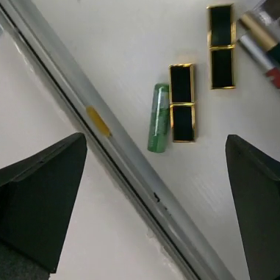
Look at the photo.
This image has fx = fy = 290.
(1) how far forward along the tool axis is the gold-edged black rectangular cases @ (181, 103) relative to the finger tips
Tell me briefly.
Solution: Estimated 9.4 cm.
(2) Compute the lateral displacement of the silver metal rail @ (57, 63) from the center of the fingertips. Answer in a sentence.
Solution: It comes to 11.7 cm to the left.
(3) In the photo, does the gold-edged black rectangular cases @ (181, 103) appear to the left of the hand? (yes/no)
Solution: no
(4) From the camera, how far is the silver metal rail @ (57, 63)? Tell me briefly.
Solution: About 32.1 cm from the camera.
